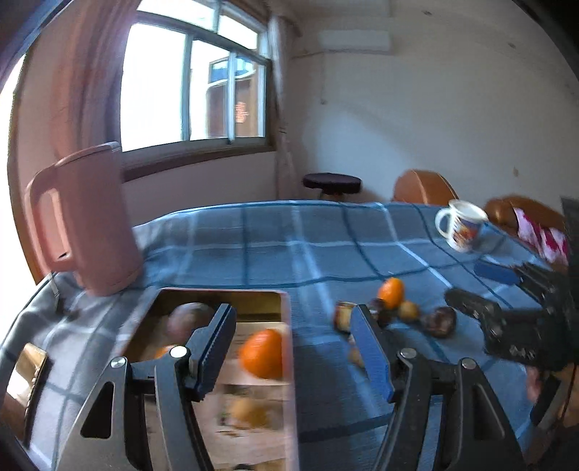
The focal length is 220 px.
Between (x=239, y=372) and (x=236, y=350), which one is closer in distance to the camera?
(x=239, y=372)

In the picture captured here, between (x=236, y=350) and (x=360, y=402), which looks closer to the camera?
(x=360, y=402)

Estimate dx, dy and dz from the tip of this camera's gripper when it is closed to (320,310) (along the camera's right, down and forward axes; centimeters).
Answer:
(3.5, 3.9, 13.2)

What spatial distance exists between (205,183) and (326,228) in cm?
127.7

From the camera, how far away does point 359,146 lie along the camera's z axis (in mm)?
2262

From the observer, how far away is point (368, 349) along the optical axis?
0.267ft

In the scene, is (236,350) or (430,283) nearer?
(236,350)

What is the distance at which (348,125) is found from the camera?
86.16 inches

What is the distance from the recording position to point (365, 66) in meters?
1.755

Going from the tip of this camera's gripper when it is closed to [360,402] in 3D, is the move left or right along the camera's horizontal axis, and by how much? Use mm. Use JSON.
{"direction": "right", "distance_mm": 60}

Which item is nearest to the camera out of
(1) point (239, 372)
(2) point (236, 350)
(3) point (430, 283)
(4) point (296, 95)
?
(1) point (239, 372)

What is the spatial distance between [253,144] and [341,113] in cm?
108.5

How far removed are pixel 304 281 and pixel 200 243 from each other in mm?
203

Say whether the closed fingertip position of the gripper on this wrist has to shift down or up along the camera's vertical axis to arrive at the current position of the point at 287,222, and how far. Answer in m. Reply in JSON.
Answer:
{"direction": "up", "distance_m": 0.088}

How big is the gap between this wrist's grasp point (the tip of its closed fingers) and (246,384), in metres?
0.102

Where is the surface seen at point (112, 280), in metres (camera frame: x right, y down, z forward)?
(-0.281, 0.048, 0.263)

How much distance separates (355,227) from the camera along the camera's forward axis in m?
0.440

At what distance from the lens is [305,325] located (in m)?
0.242

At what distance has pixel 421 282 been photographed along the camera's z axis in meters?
0.306

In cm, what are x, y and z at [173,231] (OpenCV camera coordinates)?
(-23.0, -3.5, 39.0)

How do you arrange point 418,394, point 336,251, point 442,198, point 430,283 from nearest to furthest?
point 418,394, point 430,283, point 336,251, point 442,198

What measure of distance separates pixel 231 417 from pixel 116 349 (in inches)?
6.14

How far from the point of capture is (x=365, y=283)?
31.1 cm

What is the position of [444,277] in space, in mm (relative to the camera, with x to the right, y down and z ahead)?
(257, 46, 308)

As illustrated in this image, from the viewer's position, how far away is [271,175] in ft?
7.761

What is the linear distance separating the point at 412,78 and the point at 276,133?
5.640 ft

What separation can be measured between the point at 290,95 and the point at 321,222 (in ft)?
8.345
